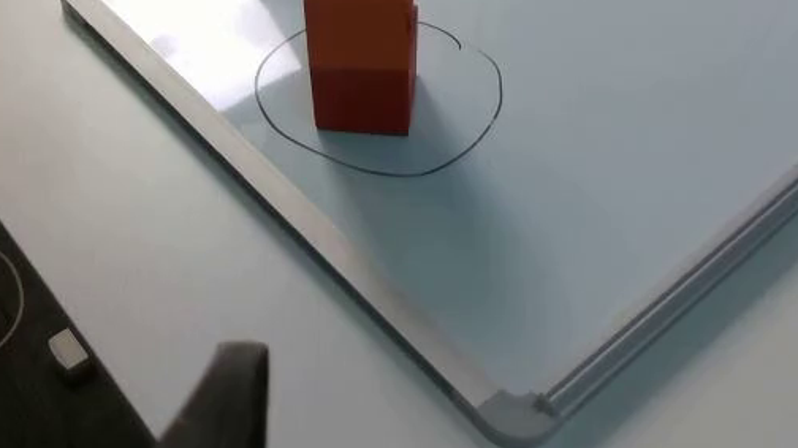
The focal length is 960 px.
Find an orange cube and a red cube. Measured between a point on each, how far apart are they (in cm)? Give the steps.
Orange cube: at (360, 0), depth ≈ 43.5 cm
Red cube: at (360, 97), depth ≈ 48.7 cm
Difference in the image plane ≈ 4.1 cm
Depth difference = 48.7 - 43.5 = 5.2 cm
Straight-line distance = √(difference in the image plane² + depth difference²) = √(4.1² + 5.2²) = 6.6 cm
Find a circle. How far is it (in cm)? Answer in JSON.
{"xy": [486, 97], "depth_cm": 52.4}
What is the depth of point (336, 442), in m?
0.403
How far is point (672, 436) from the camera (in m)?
0.402
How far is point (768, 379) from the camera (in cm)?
41.8
